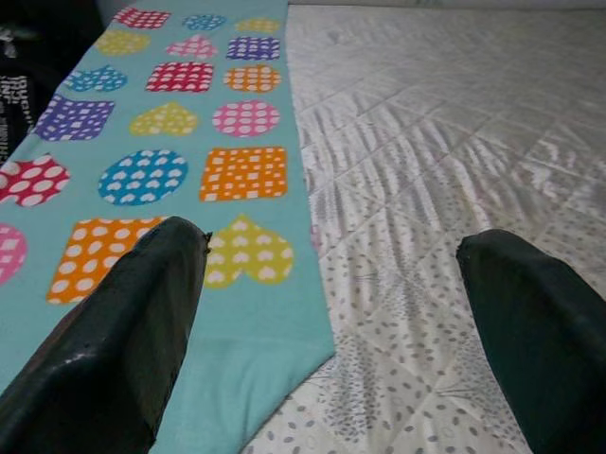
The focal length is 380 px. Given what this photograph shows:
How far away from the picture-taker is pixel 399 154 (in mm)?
677

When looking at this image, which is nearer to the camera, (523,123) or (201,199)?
(201,199)

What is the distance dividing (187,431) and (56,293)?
0.240 m

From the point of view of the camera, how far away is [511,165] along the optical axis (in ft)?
2.175

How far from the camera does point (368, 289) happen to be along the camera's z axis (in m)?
0.472

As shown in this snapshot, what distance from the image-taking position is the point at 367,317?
0.445m

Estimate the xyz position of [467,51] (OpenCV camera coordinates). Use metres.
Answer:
(0.442, -0.461, 1.033)

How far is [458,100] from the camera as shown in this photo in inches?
32.62

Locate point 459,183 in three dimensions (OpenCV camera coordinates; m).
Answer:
(0.255, -0.064, 0.625)

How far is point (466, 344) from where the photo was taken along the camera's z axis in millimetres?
424

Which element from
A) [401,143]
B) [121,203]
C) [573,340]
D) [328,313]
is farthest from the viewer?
[401,143]

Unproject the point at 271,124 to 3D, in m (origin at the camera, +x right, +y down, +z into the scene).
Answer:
(-0.063, -0.189, 0.741)

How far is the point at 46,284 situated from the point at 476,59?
41.63 inches

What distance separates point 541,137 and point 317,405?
666 millimetres

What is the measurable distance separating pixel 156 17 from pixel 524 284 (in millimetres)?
1270

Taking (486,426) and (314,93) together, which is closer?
(486,426)

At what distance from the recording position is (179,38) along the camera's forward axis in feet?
3.303

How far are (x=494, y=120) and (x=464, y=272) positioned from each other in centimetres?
78.3

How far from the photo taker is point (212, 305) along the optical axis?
44.5 centimetres

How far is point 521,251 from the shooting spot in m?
0.082

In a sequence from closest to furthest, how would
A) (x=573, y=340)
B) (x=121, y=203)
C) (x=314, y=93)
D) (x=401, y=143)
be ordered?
1. (x=573, y=340)
2. (x=121, y=203)
3. (x=401, y=143)
4. (x=314, y=93)

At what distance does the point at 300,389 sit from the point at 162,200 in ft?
1.149

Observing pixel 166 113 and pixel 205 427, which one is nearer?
pixel 205 427
